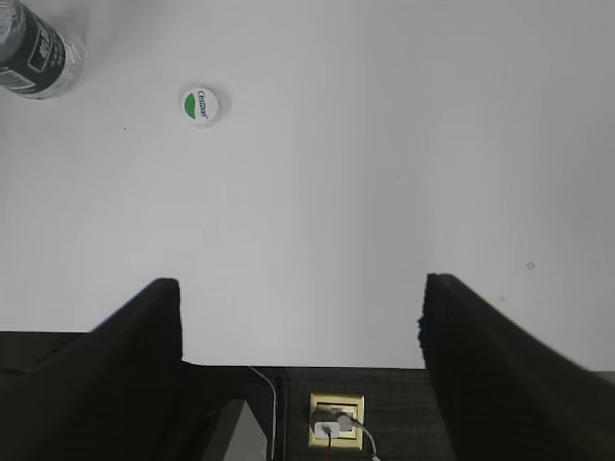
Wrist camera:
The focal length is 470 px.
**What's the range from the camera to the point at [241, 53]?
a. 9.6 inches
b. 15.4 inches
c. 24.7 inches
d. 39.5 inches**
b

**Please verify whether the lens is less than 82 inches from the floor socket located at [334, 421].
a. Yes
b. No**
a

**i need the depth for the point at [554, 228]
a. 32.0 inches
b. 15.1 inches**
b

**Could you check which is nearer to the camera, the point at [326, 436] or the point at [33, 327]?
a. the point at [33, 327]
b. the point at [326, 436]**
a

